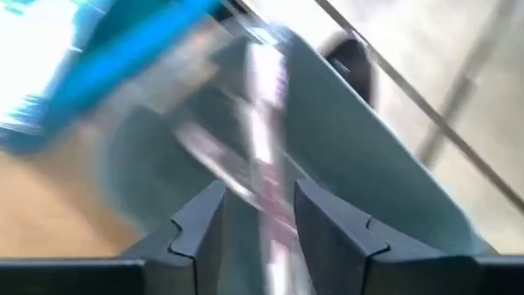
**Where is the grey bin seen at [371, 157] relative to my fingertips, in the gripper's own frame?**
Right 7.9 centimeters / down 2.7 centimeters / forward 8.9 centimeters

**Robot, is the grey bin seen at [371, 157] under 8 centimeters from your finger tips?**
No

